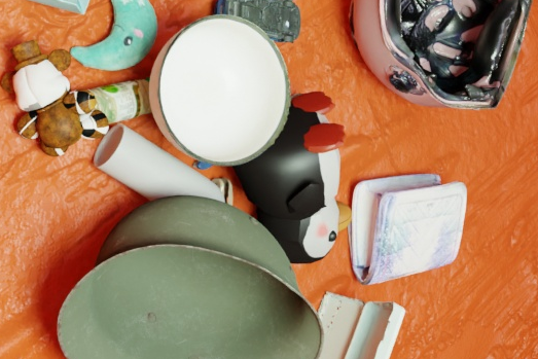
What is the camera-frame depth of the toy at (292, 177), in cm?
106.3
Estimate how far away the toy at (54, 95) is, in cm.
92.1
